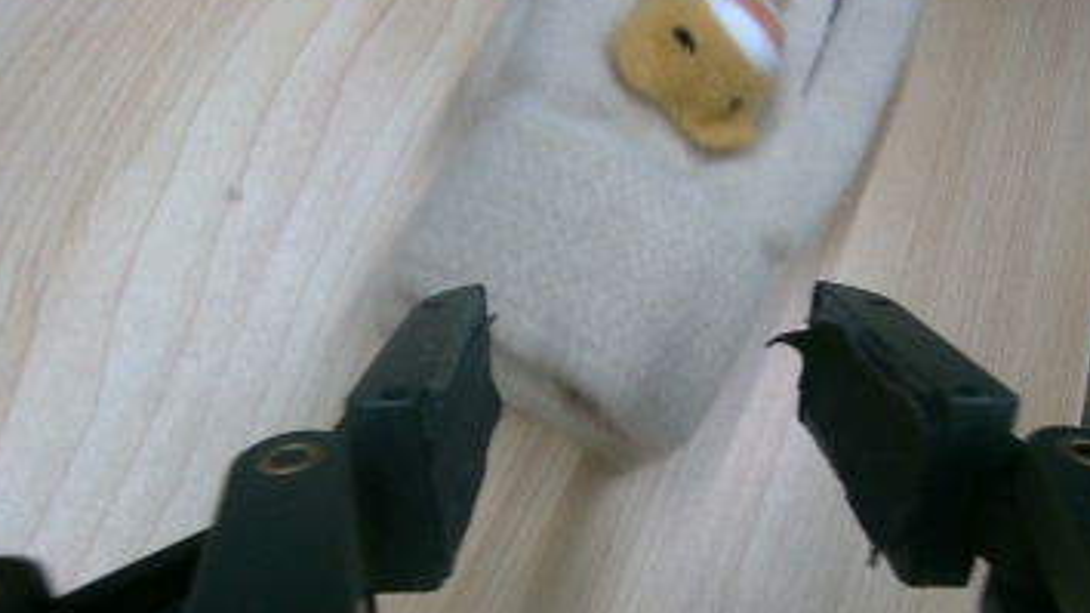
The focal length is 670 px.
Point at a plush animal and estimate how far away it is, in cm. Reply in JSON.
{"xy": [700, 32], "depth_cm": 13.9}
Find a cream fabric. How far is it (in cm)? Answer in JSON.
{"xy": [620, 232], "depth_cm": 13.8}
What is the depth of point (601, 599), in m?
0.156
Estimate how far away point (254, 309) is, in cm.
15.9
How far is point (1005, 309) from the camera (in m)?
0.197
